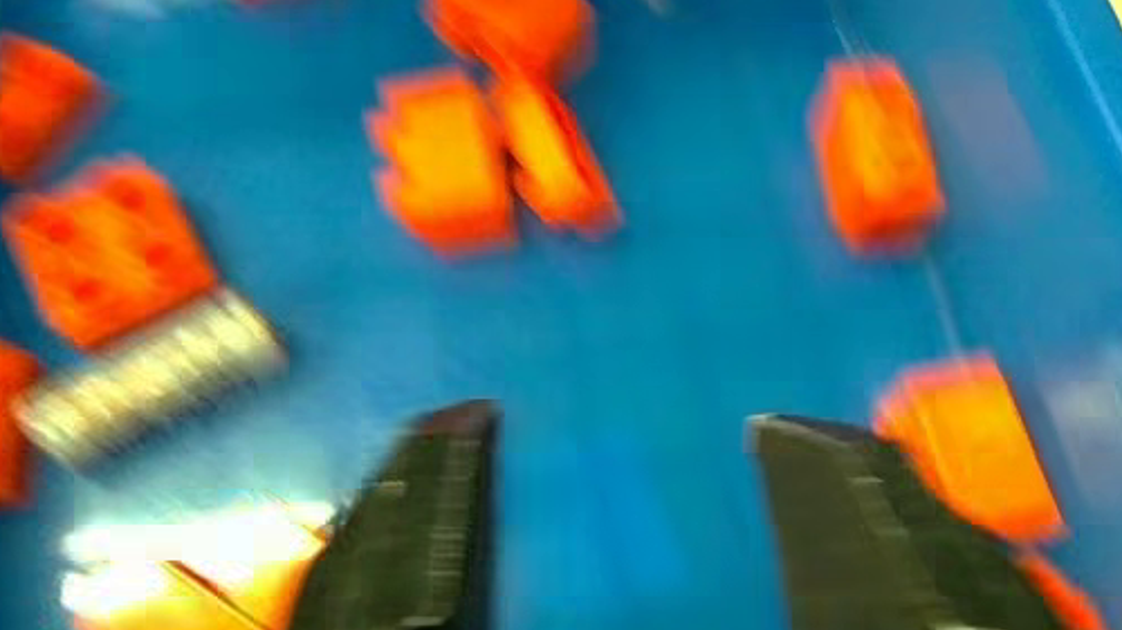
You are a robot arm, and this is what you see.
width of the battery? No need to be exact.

20 millimetres.

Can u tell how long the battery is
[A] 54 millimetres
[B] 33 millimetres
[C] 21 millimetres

A

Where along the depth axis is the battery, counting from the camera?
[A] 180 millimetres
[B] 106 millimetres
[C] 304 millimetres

A

